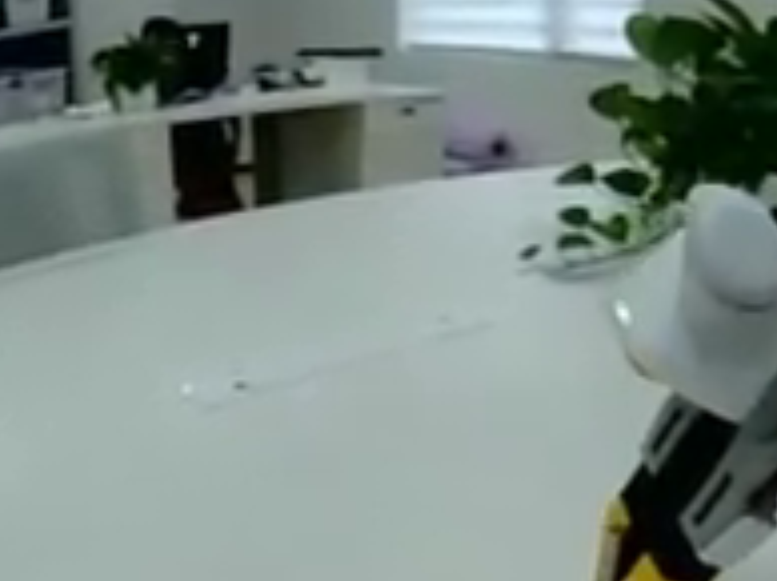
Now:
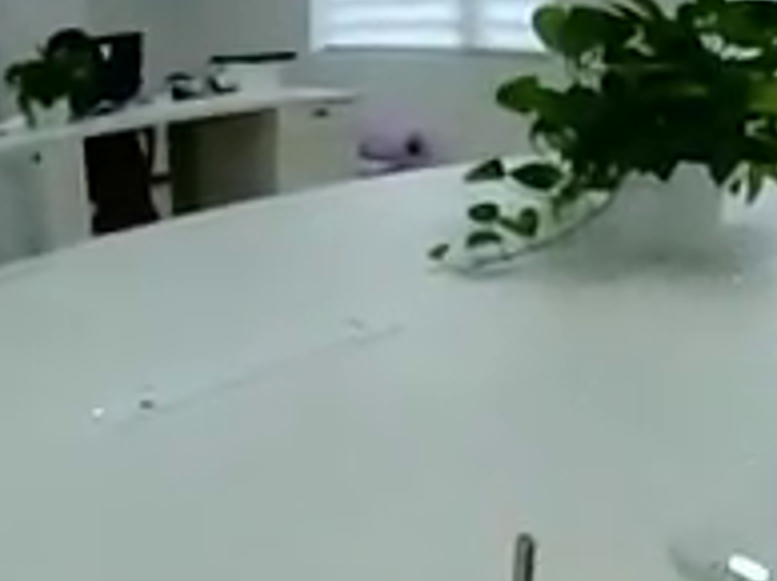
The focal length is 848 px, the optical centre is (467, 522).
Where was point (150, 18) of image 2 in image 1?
[237, 9]
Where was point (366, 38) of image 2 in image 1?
[453, 37]
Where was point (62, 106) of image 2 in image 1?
[148, 92]
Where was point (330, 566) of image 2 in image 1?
[420, 549]
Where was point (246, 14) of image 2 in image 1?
[333, 9]
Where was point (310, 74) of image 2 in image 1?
[397, 71]
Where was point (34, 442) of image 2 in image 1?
[124, 416]
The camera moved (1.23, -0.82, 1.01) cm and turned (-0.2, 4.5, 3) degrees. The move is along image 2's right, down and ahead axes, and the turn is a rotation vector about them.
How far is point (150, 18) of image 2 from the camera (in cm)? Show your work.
Same point in image 1: (237, 9)
Lens distortion: too large to triangulate
Depth by eye ≈ 416.9 cm
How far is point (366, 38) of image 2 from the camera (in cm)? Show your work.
Same point in image 1: (453, 37)
Lens distortion: too large to triangulate
Depth by eye ≈ 347.6 cm
